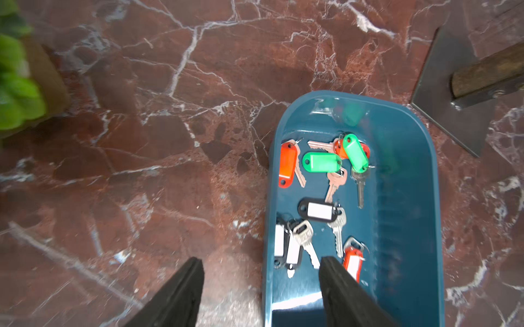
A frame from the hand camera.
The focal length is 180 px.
Could you estimate how far the keys at pixel (336, 178) is from the fingertips of the gripper?
Options: 16 centimetres | 32 centimetres
Answer: 16 centimetres
does the gripper need to shift left to line up with the red-tagged key at pixel (352, 263)
Options: Yes | No
Answer: No
Find the distance between the storage box at pixel (403, 198) and the camera.
Options: 14 centimetres | 9 centimetres | 6 centimetres | 21 centimetres
Answer: 21 centimetres
If the gripper were to line up with the storage box at pixel (403, 198), would it shift left or right?
Options: left | right
Answer: right
